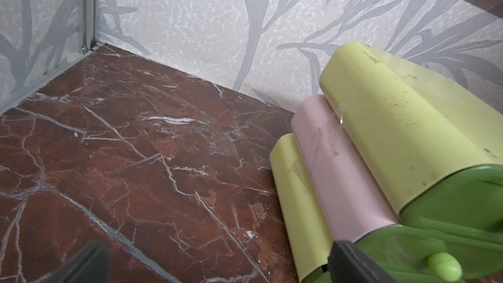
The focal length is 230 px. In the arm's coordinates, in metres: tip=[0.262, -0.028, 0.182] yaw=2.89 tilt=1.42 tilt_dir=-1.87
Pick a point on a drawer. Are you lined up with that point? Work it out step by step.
Drawer: pixel (391, 130)
Spot straight below the gripper: below the picture
Offset right in the picture ≈ 0.150 m
Offset up in the picture ≈ 0.111 m
Picture right, in the arm's axes = (cos(yaw), sin(yaw)) = (cos(2.89), sin(2.89)) = (-0.969, 0.249)
Picture up, in the arm's axes = (-sin(yaw), cos(yaw)) = (-0.249, -0.969)
Move = offset right × picture right + offset up × picture up = 0.150 × (-0.969, 0.249) + 0.111 × (-0.249, -0.969) = (-0.173, -0.070) m
Target = tip + move = (0.262, -0.028) + (-0.173, -0.070) = (0.089, -0.098) m
Length of the move = √((-0.173)² + (-0.070)²) = 0.187 m
Lined up (within 0.02 m)? 0.187 ≥ 0.02, so no
